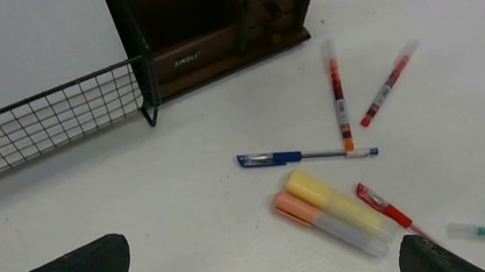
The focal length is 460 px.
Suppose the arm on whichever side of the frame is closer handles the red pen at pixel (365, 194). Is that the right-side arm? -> yes
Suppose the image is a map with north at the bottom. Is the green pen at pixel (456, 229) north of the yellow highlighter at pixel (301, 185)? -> yes
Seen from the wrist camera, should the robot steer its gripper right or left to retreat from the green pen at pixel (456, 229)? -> left
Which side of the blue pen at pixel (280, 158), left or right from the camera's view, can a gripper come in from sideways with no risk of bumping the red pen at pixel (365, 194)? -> left
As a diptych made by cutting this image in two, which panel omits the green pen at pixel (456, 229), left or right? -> left
